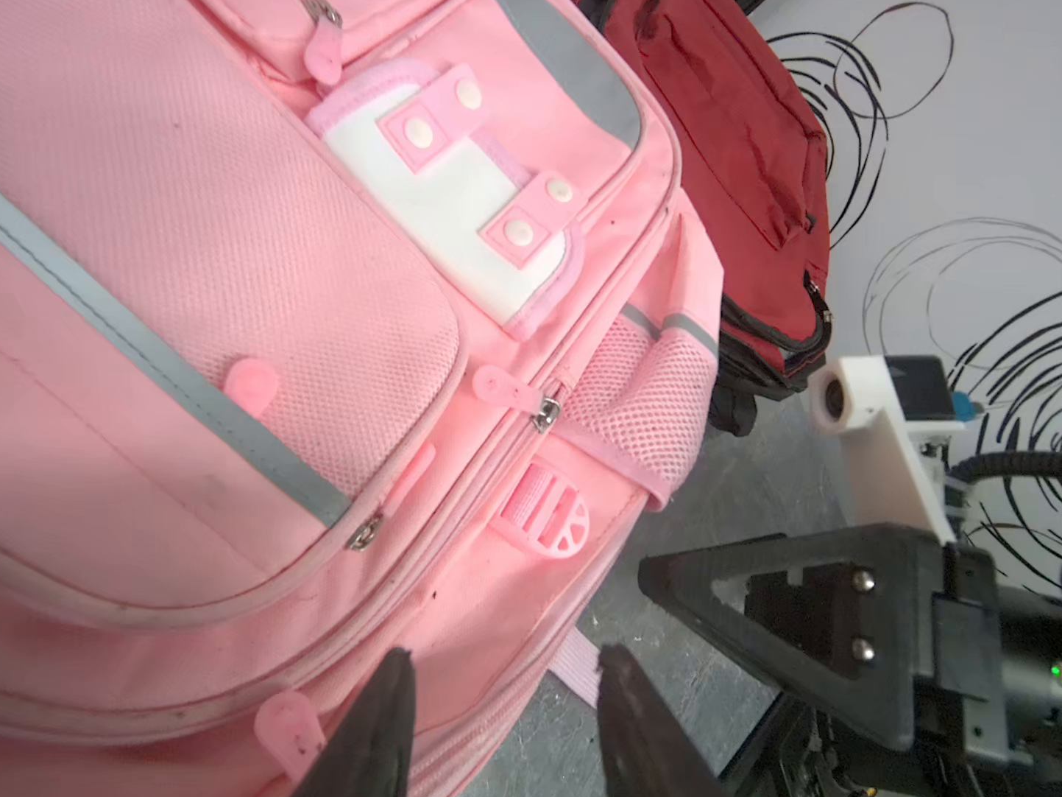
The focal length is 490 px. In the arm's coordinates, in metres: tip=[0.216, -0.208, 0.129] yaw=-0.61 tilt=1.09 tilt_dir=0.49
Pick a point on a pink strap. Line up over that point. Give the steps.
Pink strap: at (575, 662)
Going straight down, the gripper lands at: (343, 656)
Gap right in the image: about 0.148 m
Gap up in the image: about -0.008 m
Image right, in the arm's axes = (cos(yaw), sin(yaw)) = (cos(-0.61), sin(-0.61)) = (0.820, -0.573)
Image up, in the arm's axes = (-sin(yaw), cos(yaw)) = (0.573, 0.820)
Move = gap right * image right + gap up * image up = 0.148 * (0.820, -0.573) + (-0.008) * (0.573, 0.820) = (0.117, -0.091) m
Target = tip + move = (0.216, -0.208) + (0.117, -0.091) = (0.333, -0.299) m
Distance to move = sqrt(0.117^2 + (-0.091)^2) = 0.148 m
Lined up already (within 0.02 m)? 0.148 >= 0.02, so no
